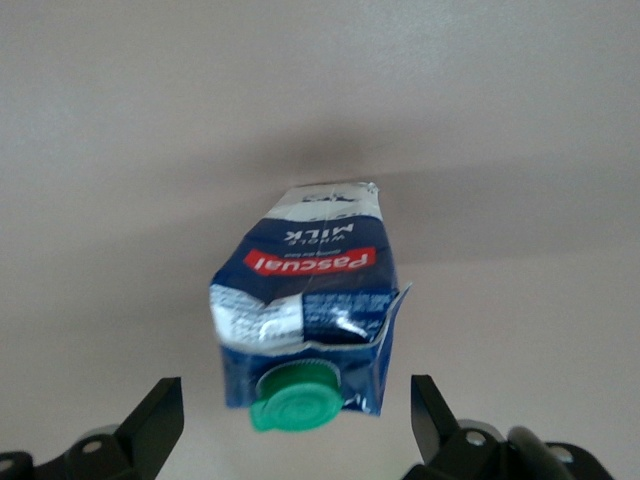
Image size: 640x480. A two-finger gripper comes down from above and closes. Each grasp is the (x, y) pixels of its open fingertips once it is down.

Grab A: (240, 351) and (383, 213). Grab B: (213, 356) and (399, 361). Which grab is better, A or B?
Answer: B

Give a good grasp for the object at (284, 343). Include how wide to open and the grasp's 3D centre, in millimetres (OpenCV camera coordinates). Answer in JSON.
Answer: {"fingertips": [[205, 325], [405, 341]], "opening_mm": 86, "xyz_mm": [-8, 39, 164]}

